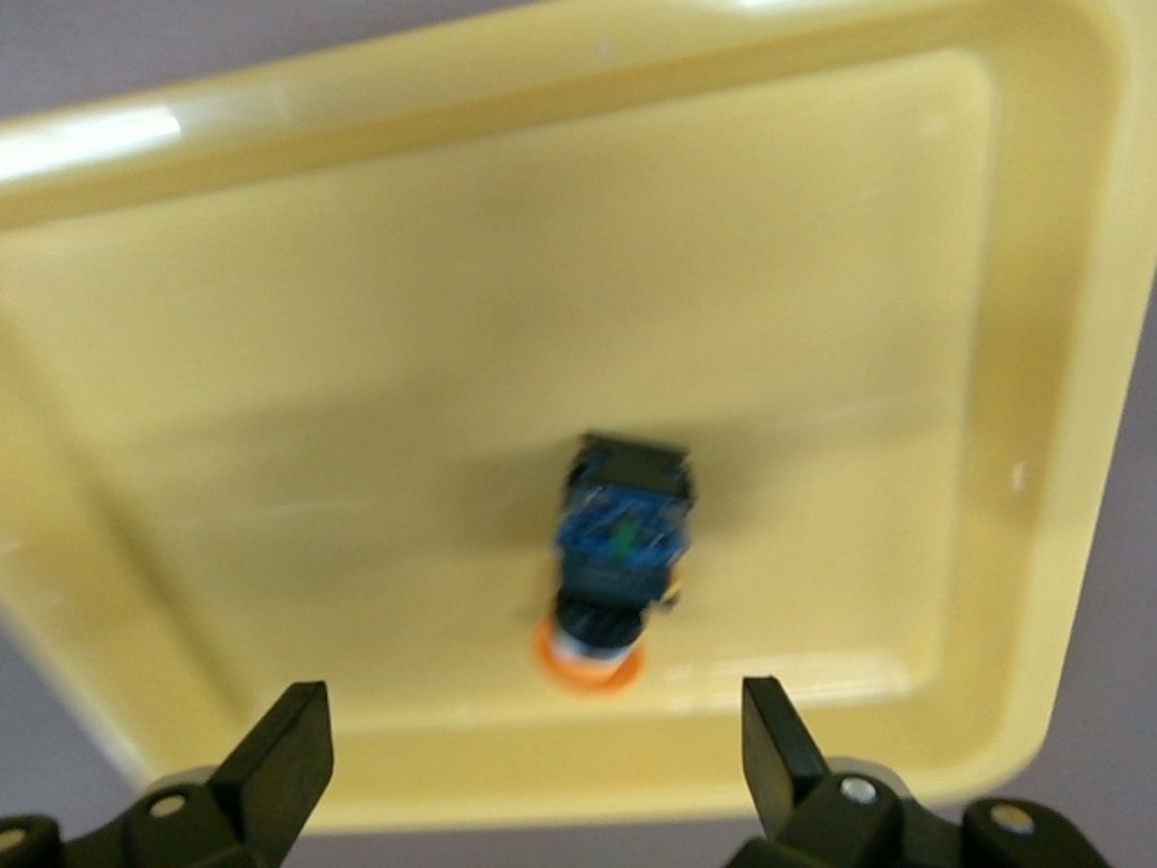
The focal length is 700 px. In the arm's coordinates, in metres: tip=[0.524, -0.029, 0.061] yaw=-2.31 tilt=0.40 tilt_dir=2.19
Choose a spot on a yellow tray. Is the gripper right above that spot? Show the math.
Yellow tray: at (328, 302)
Going straight down, the gripper lands at: (558, 560)
Gap right in the picture ≈ -0.067 m
Gap up in the picture ≈ 0.069 m
Picture right, in the arm's axes = (cos(yaw), sin(yaw)) = (cos(-2.31), sin(-2.31)) = (-0.674, -0.739)
Picture up, in the arm's axes = (-sin(yaw), cos(yaw)) = (0.739, -0.674)
Move = gap right × picture right + gap up × picture up = -0.067 × (-0.674, -0.739) + 0.069 × (0.739, -0.674) = (0.096, 0.003) m
New position = tip + move = (0.524, -0.029) + (0.096, 0.003) = (0.620, -0.026) m
Distance to move = √(0.096² + 0.003²) = 0.096 m
Lined up (within 0.02 m)? 0.096 ≥ 0.02, so no
